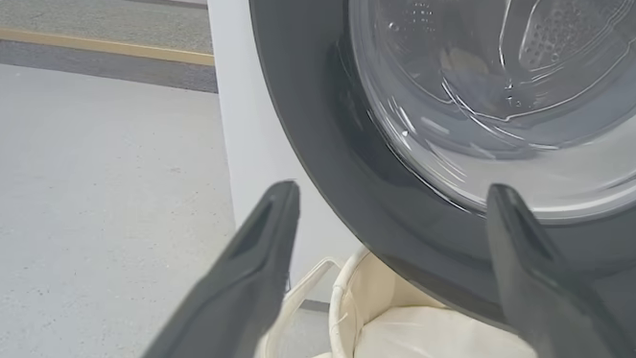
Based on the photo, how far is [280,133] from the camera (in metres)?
0.517

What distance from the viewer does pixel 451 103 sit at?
47.5 cm

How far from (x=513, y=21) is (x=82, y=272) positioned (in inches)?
28.05

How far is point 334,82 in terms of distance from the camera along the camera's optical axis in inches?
17.07

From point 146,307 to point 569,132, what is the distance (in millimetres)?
613

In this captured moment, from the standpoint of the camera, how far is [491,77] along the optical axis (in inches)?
17.91

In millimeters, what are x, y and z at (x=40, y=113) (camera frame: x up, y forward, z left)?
(147, 1162, 604)

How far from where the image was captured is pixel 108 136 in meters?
1.088

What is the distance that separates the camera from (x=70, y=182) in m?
0.966

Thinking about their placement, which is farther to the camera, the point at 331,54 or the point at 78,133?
the point at 78,133

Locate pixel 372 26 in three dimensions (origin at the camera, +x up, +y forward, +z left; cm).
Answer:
(13.9, 42.3, -5.0)

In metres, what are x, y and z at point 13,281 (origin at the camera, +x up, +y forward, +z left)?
(-0.147, 0.781, 0.434)

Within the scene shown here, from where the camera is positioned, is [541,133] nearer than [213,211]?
Yes

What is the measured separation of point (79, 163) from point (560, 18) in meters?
0.924

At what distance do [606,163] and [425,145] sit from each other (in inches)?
7.39

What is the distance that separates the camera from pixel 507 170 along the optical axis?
1.567 feet

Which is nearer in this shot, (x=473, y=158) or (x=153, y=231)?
(x=473, y=158)

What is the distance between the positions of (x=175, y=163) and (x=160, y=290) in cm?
31.7

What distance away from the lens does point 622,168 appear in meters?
0.433

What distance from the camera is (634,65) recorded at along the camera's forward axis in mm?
395

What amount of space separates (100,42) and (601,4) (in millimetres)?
1186
